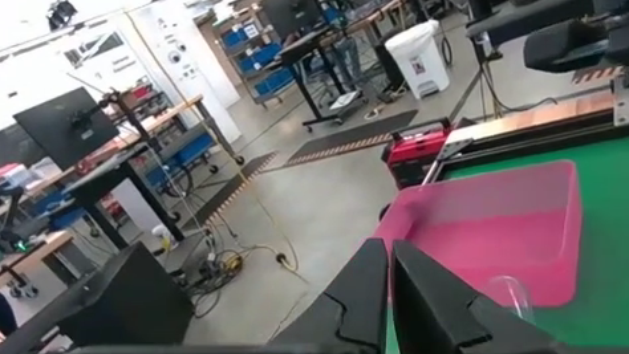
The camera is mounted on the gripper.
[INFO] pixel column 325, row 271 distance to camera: 93.6 inches
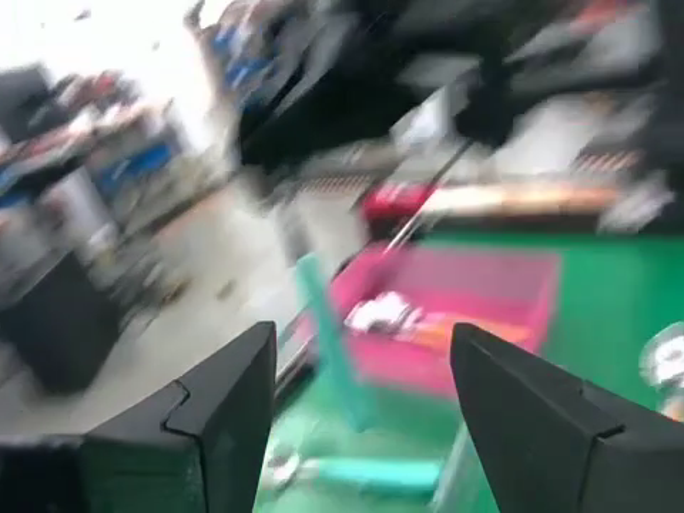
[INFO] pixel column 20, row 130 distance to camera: 104.5 inches
